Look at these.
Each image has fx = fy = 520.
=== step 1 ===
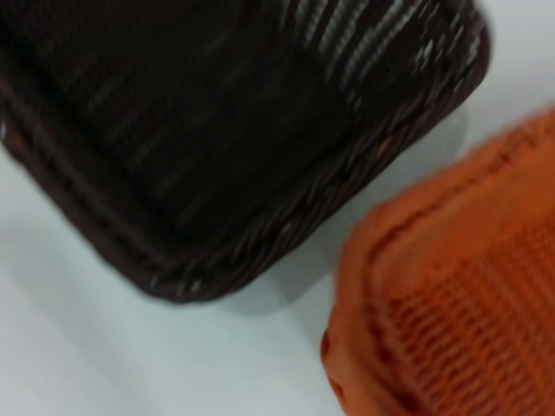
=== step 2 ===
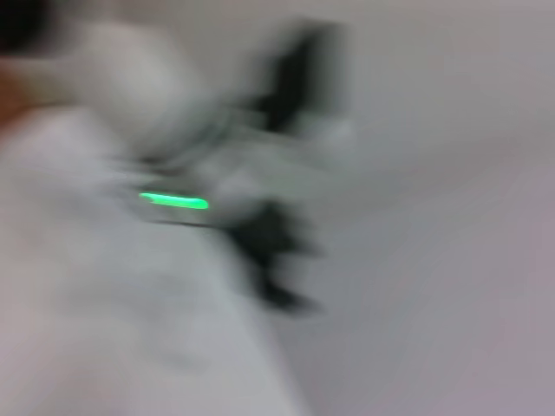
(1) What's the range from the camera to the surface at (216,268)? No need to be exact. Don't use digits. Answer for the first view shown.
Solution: One hundred ninety-two millimetres.
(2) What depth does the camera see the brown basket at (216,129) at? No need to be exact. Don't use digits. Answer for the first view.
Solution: Three hundred three millimetres.
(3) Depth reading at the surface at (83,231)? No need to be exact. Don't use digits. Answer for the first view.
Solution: One hundred ninety-one millimetres.
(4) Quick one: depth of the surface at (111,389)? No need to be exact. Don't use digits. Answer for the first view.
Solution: Two hundred sixty-five millimetres.
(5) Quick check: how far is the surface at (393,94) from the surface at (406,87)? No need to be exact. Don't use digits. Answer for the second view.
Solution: Twenty-one millimetres.
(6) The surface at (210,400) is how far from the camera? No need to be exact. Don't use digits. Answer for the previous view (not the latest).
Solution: Two hundred sixty-nine millimetres.
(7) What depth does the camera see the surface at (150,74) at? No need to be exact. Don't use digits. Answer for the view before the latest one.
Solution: Three hundred eight millimetres.
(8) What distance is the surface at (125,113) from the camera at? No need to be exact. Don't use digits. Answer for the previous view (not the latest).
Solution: Two hundred ninety-eight millimetres.
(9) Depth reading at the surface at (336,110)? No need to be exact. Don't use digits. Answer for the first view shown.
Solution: Three hundred sixteen millimetres.
